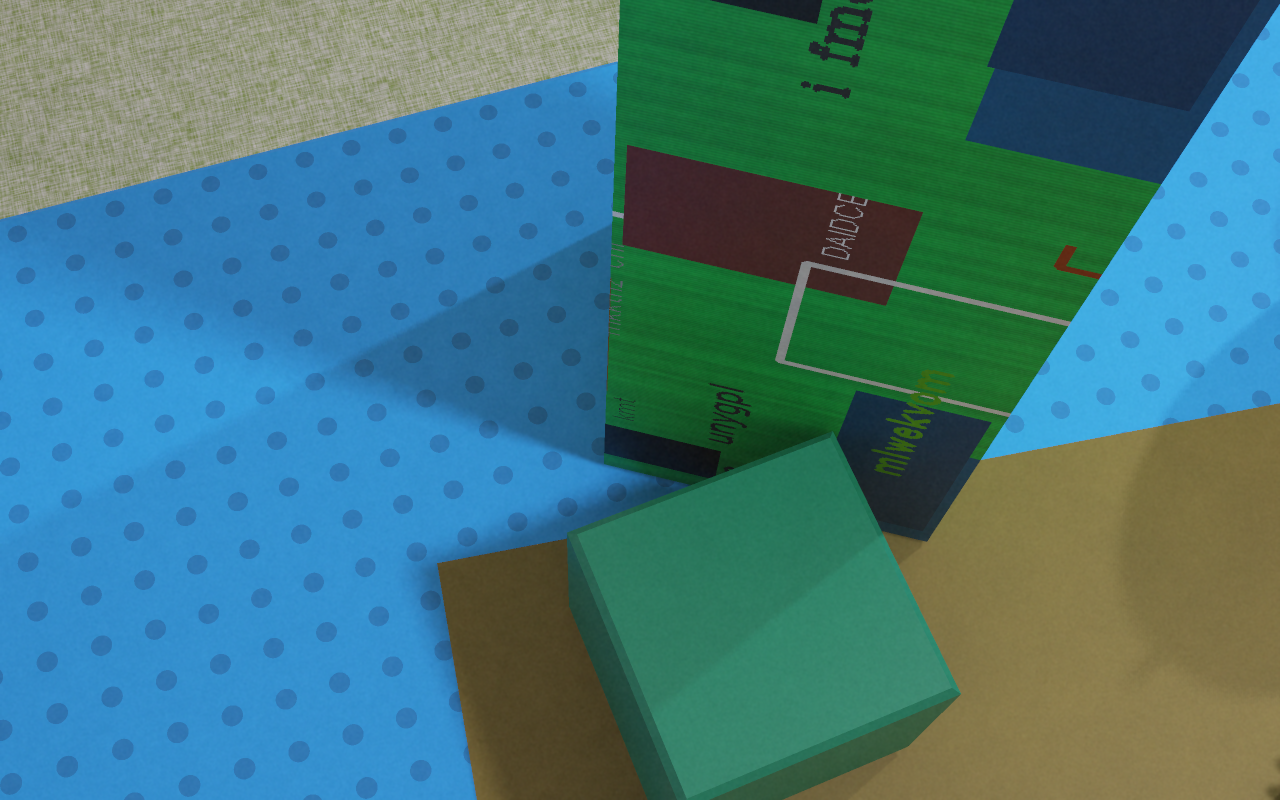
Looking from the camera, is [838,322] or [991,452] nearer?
[838,322]

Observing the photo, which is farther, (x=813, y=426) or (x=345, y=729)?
(x=345, y=729)

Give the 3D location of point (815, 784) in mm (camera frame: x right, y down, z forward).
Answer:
(34, 75, 316)

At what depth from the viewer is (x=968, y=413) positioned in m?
0.276

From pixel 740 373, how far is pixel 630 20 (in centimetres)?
9.8

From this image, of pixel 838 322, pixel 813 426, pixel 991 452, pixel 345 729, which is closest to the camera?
pixel 838 322

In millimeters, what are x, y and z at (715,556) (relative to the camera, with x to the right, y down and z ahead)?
(13, 27, 283)

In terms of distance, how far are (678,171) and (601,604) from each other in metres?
0.087

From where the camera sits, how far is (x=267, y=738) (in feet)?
1.050

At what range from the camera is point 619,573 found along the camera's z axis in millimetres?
281

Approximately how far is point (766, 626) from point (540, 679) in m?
0.066

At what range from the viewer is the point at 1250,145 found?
1.249ft

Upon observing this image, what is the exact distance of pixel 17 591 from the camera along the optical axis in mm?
330

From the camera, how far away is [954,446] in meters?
0.291

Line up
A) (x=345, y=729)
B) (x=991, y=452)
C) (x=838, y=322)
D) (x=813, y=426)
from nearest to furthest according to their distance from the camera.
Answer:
(x=838, y=322), (x=813, y=426), (x=345, y=729), (x=991, y=452)

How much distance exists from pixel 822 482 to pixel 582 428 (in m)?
0.075

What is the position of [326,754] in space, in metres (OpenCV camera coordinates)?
(-0.062, 0.070, 0.319)

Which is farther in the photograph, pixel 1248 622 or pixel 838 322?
pixel 1248 622

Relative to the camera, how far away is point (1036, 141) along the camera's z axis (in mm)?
200

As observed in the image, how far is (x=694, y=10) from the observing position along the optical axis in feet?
0.631

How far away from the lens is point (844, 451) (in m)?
0.305

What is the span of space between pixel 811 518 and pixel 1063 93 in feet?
0.373

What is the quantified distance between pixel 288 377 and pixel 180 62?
948mm
